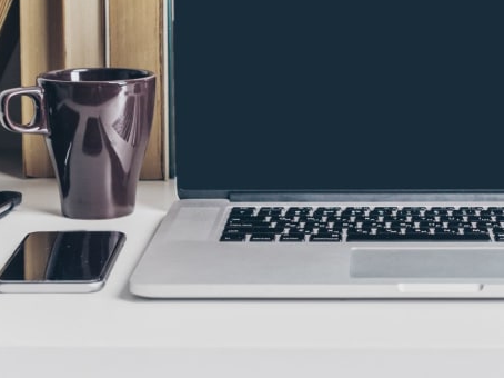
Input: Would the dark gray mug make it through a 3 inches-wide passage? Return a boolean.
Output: False
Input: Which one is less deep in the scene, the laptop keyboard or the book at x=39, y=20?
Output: laptop keyboard
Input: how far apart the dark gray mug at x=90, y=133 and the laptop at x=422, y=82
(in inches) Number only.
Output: 9.1
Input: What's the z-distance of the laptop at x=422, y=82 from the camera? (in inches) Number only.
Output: 45.3
